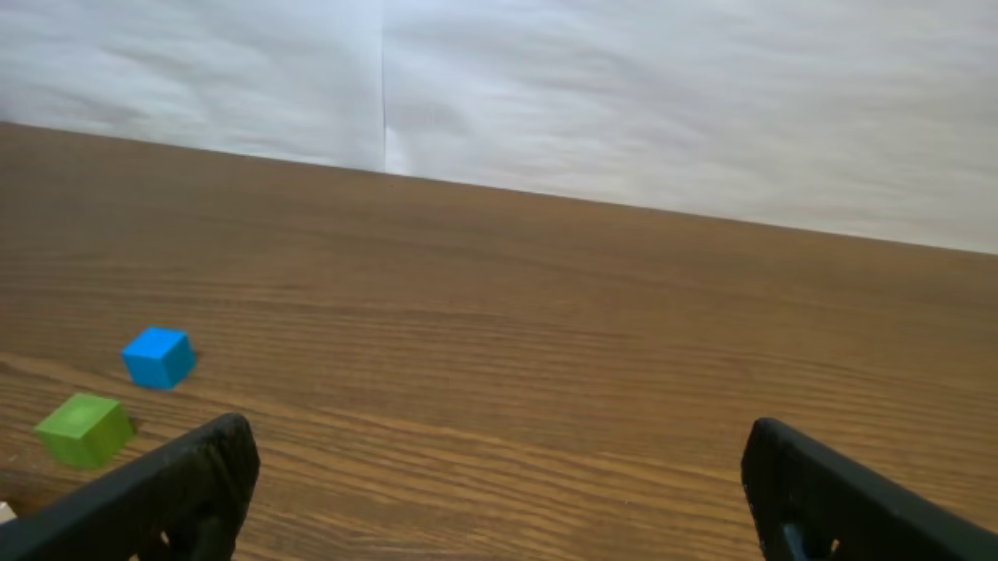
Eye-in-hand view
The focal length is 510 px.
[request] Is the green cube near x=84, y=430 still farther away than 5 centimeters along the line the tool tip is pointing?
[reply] Yep
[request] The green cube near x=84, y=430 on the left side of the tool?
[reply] Yep
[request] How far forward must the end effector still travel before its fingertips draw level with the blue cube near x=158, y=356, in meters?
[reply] 0.177 meters
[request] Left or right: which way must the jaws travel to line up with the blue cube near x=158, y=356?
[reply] Left
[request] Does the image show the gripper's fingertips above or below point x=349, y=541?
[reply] Above
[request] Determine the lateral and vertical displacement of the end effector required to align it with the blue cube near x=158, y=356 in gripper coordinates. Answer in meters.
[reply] Left by 0.212 meters, down by 0.112 meters
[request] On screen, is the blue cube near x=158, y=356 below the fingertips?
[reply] Nope
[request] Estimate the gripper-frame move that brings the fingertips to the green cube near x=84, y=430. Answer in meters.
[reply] Left by 0.211 meters, down by 0.113 meters, forward by 0.114 meters
